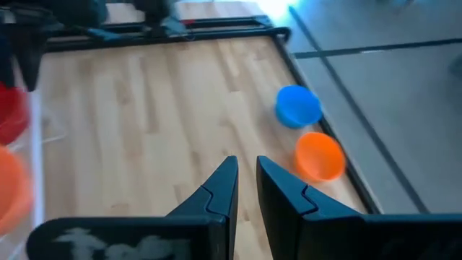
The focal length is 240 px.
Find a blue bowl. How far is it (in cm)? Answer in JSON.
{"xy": [297, 107], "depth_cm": 63.8}
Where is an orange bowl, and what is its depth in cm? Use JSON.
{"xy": [320, 157], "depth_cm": 58.0}
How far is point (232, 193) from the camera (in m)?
0.072
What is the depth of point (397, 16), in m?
2.844
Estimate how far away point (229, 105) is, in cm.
61.5
